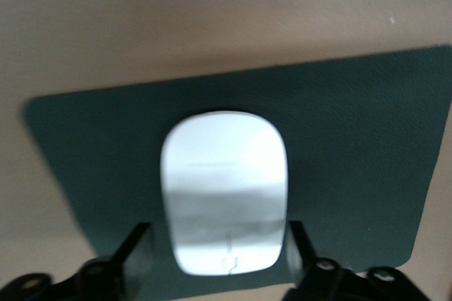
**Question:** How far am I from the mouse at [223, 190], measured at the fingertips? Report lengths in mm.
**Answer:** 32

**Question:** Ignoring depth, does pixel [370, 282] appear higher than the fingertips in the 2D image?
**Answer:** no

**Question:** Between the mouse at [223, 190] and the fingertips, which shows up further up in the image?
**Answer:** the mouse at [223, 190]

